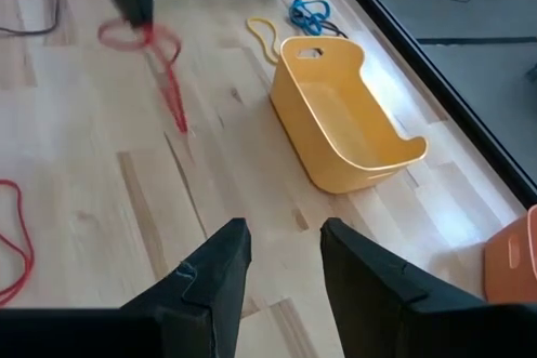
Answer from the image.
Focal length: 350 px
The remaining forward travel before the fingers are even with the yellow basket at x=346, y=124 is 10.9 inches.
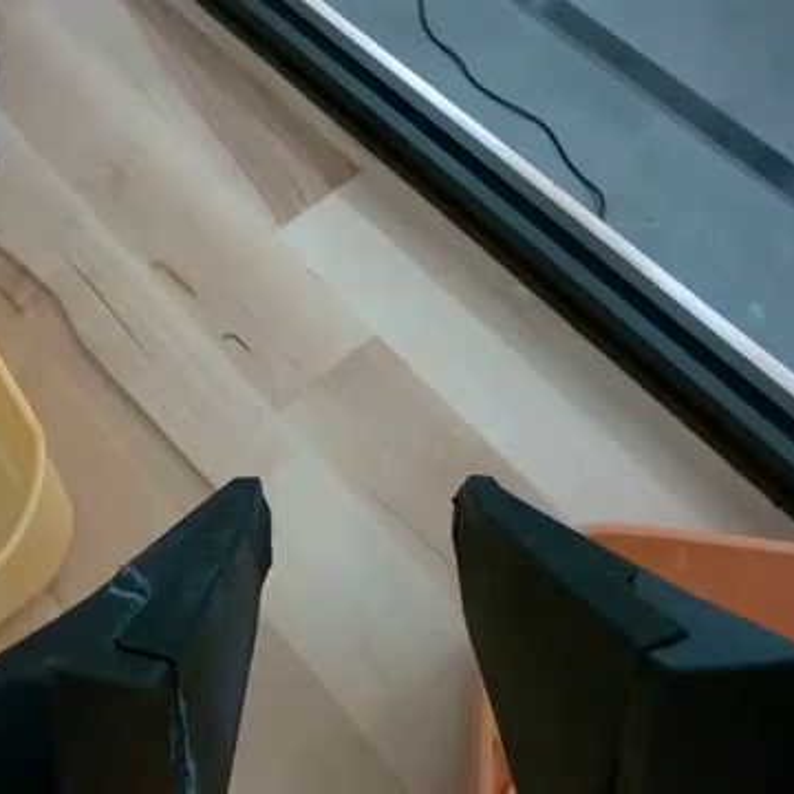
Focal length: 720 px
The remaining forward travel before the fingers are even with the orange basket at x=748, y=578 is 1.7 inches.
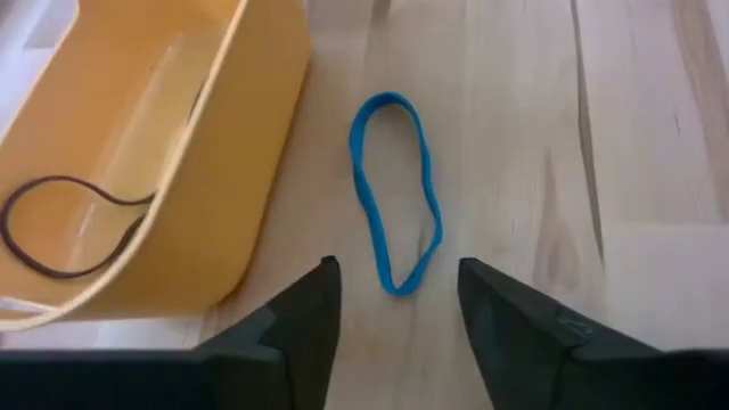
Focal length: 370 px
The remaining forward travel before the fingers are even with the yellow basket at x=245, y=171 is 0.6 inches.
